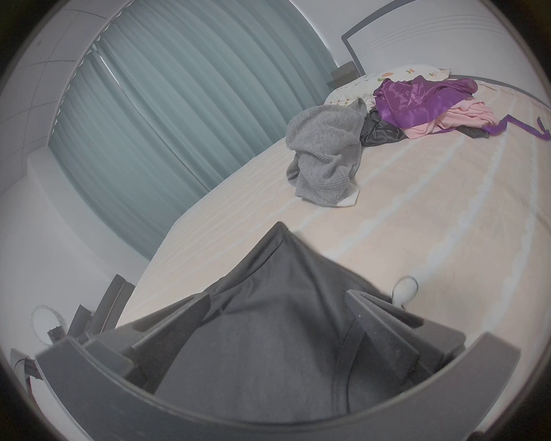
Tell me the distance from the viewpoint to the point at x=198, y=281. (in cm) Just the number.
28.6
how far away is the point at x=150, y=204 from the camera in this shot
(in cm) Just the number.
144.9
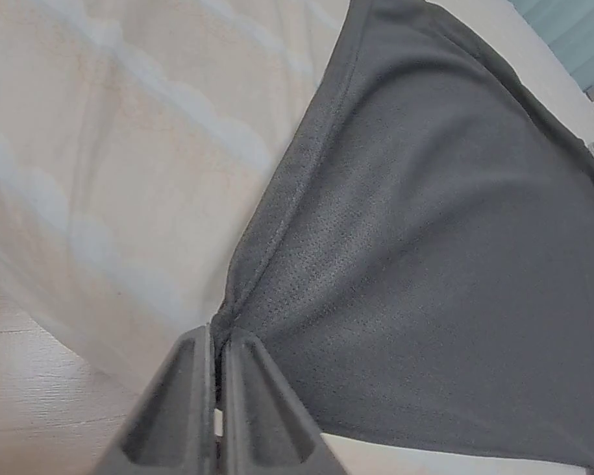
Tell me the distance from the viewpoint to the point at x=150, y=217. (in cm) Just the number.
11.9
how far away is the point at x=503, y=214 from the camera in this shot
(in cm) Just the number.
23.6
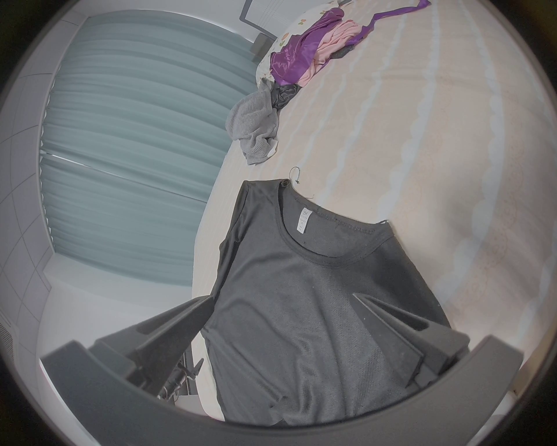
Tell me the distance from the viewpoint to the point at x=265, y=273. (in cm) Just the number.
23.6
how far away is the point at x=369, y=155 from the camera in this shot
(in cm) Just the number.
13.9
